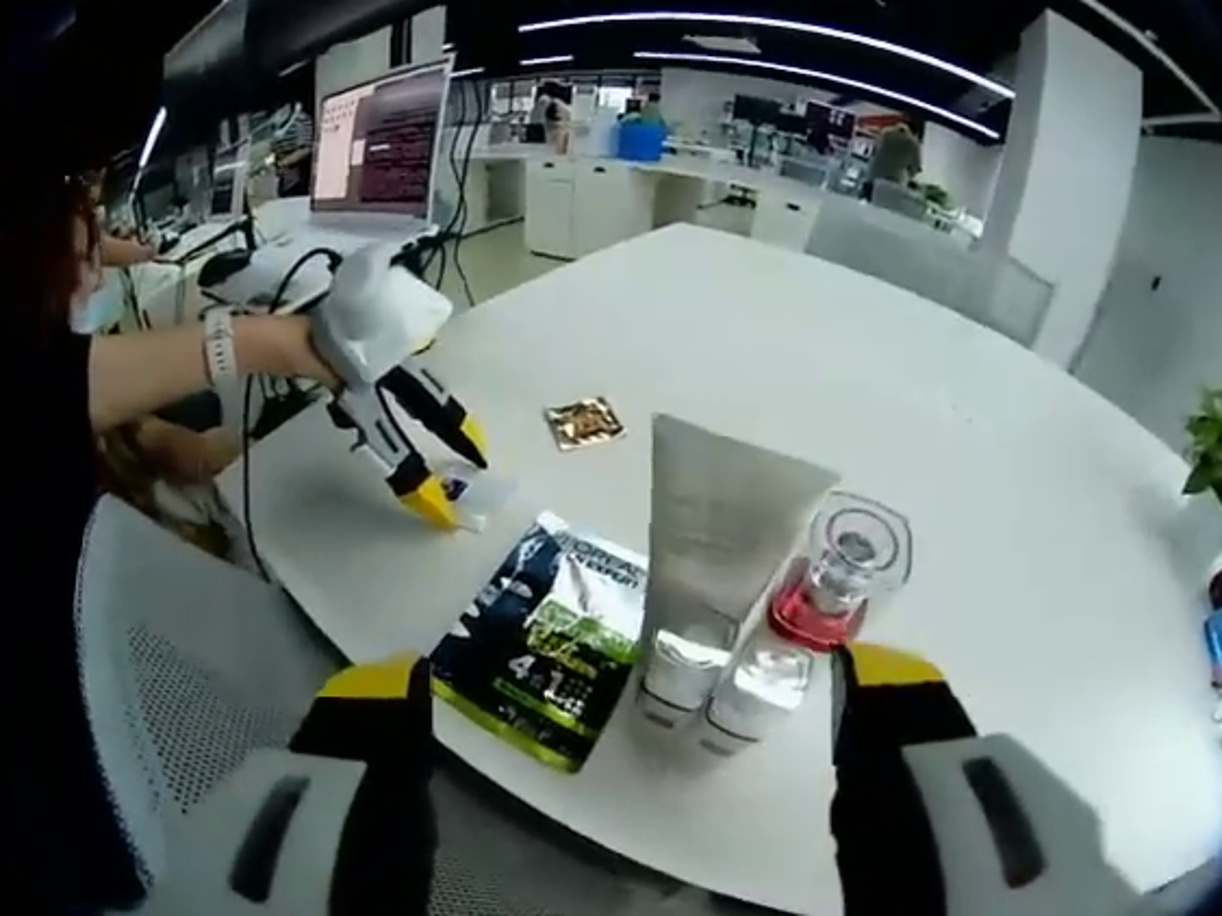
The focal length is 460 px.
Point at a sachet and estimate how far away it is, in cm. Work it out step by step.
Location: (582, 424)
Endpoints: (549, 431), (614, 415)
Span in pixels = sqrt((614 - 549)^2 + (431 - 415)^2) = 67 px
Physical span: about 6.5 cm
Depth = focal length * physical span / span in pixels = 460 * 6.5 / 67 = 44.6 cm
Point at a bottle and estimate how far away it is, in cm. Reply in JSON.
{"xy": [830, 584], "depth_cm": 14.3}
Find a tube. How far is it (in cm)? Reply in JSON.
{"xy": [708, 563], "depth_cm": 15.7}
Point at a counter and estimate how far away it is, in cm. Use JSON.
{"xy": [986, 433], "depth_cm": 48.3}
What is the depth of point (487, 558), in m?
0.308
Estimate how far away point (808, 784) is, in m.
0.198
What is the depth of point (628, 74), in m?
4.184
